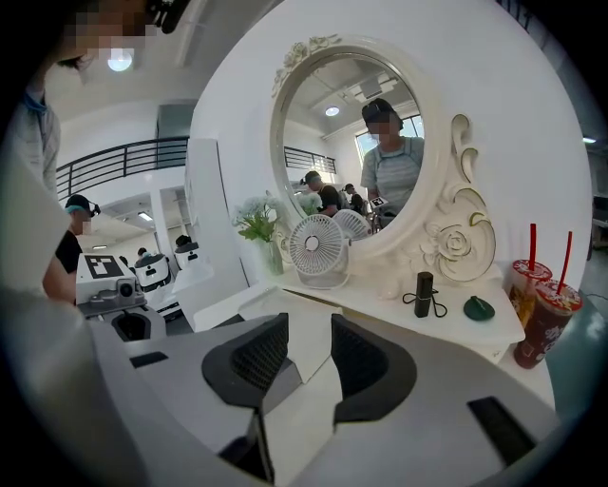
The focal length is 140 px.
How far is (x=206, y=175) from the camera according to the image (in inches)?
38.84

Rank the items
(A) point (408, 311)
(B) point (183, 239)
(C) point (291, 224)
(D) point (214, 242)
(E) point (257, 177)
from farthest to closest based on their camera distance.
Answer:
(B) point (183, 239) > (D) point (214, 242) > (E) point (257, 177) > (C) point (291, 224) > (A) point (408, 311)

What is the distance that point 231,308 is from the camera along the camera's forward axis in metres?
0.507

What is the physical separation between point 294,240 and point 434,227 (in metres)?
0.316

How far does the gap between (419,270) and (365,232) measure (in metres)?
0.189

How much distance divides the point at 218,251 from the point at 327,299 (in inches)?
42.69

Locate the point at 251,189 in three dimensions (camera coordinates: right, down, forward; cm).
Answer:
(-30.9, -30.9, 74.6)

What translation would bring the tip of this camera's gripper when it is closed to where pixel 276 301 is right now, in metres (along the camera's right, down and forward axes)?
(-0.074, 0.105, 0.268)

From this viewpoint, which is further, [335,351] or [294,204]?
[294,204]

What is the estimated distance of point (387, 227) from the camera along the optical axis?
11.27 inches

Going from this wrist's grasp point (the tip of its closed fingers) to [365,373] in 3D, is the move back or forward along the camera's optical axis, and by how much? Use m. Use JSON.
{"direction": "back", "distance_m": 0.045}

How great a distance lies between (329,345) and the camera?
0.249m

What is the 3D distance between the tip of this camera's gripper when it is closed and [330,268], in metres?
0.214

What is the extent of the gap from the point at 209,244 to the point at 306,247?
1031 mm

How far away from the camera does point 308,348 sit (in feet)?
0.689

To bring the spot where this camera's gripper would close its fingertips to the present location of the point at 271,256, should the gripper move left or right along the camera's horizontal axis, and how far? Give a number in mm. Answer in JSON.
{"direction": "left", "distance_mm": 118}

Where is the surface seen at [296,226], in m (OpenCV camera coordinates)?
(-0.025, -0.048, 0.380)

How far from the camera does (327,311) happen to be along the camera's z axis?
0.287 meters

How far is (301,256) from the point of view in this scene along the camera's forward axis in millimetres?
355

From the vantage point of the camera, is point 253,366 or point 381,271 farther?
point 381,271

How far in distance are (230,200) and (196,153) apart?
531 millimetres

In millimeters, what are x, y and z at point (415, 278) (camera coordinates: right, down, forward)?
(236, 72, 262)

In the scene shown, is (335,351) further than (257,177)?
No

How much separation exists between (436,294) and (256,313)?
400 millimetres

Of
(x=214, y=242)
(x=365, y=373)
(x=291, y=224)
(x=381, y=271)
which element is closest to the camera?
(x=365, y=373)

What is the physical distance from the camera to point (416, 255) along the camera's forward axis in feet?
0.848

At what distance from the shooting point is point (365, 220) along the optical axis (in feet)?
1.343
